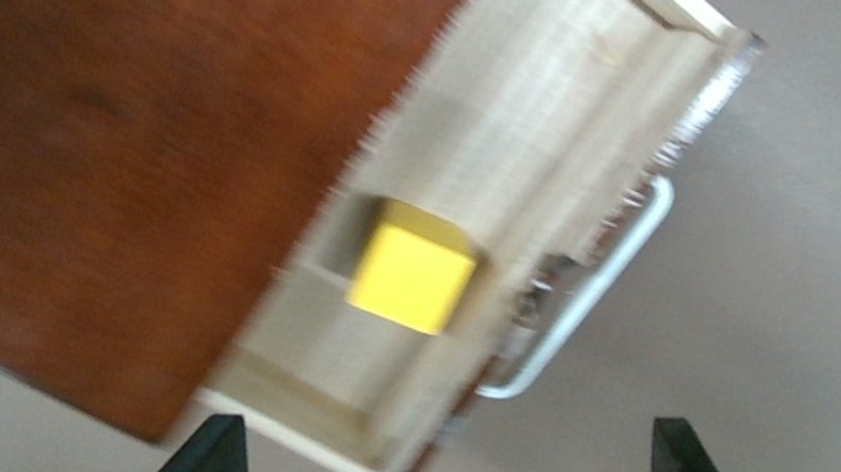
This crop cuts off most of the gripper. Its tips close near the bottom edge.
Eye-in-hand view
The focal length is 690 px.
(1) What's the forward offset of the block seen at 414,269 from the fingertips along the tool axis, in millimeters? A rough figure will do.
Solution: 197 millimetres
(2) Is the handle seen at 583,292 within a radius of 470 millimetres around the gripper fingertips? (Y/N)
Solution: Y
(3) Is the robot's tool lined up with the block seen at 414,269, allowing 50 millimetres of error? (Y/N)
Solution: Y
